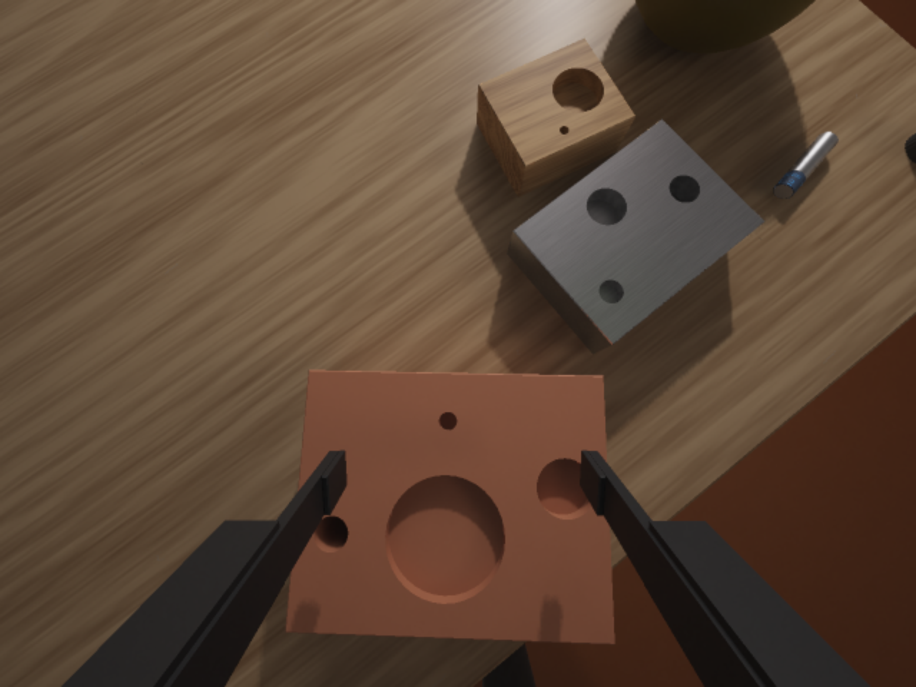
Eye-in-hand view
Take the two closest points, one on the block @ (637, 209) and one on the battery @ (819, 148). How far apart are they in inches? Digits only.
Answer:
1.7
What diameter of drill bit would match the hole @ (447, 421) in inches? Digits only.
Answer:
0.3
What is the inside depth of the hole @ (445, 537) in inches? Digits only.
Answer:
0.3
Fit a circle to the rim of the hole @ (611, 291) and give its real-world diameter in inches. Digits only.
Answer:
0.5
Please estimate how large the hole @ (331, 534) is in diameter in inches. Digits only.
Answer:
0.6
